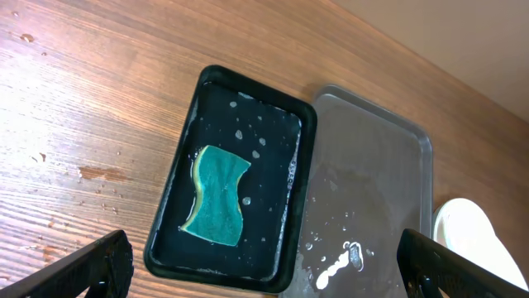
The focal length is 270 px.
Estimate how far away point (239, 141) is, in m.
0.394
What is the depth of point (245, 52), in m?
0.432
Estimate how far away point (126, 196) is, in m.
0.321
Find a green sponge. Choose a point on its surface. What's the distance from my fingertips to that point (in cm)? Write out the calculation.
Where the fingertips would meet: pixel (262, 244), depth ≈ 9.5 cm
Green sponge: pixel (213, 223), depth ≈ 32.7 cm
Forward = object depth - fingertip depth = 32.7 - 9.5 = 23.2 cm
Right of the fingertips ≈ -6.2 cm
Down from the fingertips ≈ 5.7 cm
Distance = √(forward² + right² + down²) = √(23.2² + (-6.2)² + 5.7²) = 24.7 cm
